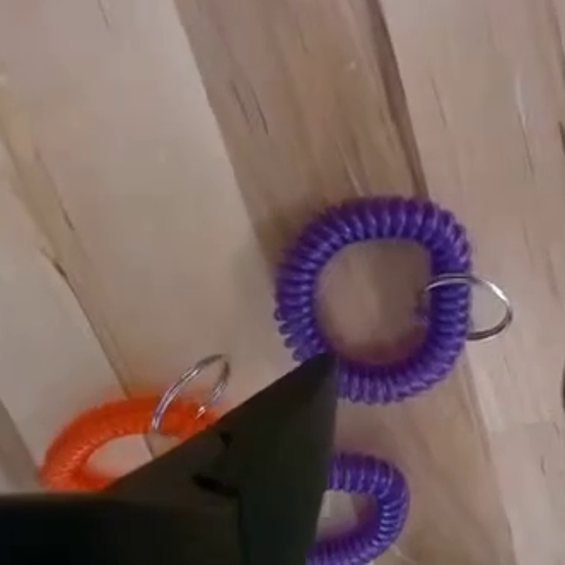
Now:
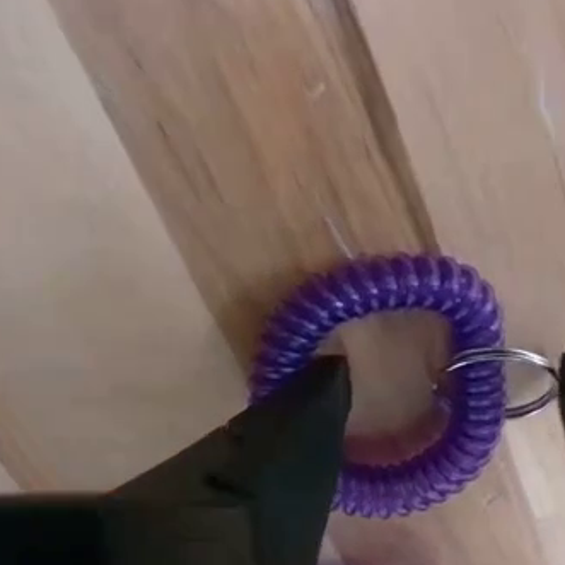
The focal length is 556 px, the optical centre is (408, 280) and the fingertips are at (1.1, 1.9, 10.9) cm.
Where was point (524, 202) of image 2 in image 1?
[498, 167]
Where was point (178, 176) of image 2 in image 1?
[242, 124]
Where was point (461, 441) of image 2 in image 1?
[433, 349]
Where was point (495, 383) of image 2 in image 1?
[462, 303]
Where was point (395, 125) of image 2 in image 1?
[404, 99]
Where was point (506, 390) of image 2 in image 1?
[470, 310]
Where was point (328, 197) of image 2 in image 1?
[349, 148]
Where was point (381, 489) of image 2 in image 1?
[367, 382]
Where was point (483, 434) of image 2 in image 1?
[450, 344]
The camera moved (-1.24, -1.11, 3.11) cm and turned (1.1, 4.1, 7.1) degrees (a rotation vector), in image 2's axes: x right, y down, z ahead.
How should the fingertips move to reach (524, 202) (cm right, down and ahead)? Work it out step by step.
Same point in image 1: (498, 167)
Lens distortion: small
Corrected for the turn = (498, 167) rotated by (-1.1, -4.1, -7.1) degrees = (444, 171)
Parallax in x = 444 - 524 = -80 px
Pixels from centre = 444 - 408 = 36 px
Depth = (focal length · move right - pixels from centre · move ahead) / parallax = (556 · (-1.24) - 36 · 3.11) / (-80) = (-689.44 - 111.96) / (-80) = -801.4 / (-80) = 10.0 cm
Right of the camera = (x - centre x) · depth / focal length = (524 - 408) · 10.0 / 556 = 2.1 cm
Down from the camera = (y - centre y) · depth / focal length = (202 - 280) · 10.0 / 556 = -1.4 cm
Offset = (right, down, depth) - fingertips = (2.1, -1.4, 10.0) - (1.1, 1.9, 10.9) = (1.0, -3.3, -0.9) cm
If I closed now, would that point be between the fingertips? no
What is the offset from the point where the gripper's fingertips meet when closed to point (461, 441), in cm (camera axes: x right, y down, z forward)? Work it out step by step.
Same point in image 1: (433, 349)
Lens distortion: small
Corrected for the turn = (433, 349) rotated by (-1.1, -4.1, -7.1) degrees = (402, 359)
Parallax in y = 359 - 441 = -82 px
Pixels from centre = 359 - 280 = 79 px
Depth = (focal length · move down - pixels from centre · move ahead) / parallax = (556 · (-1.11) - 79 · 3.11) / (-82) = (-617.16 - 245.69) / (-82) = -862.85 / (-82) = 10.5 cm
Right of the camera = (x - centre x) · depth / focal length = (461 - 408) · 10.5 / 556 = 1.0 cm
Down from the camera = (y - centre y) · depth / focal length = (441 - 280) · 10.5 / 556 = 3.0 cm
Offset = (right, down, depth) - fingertips = (1.0, 3.0, 10.5) - (1.1, 1.9, 10.9) = (-0.1, 1.1, -0.4) cm
If I closed now, would that point be between the fingertips? yes
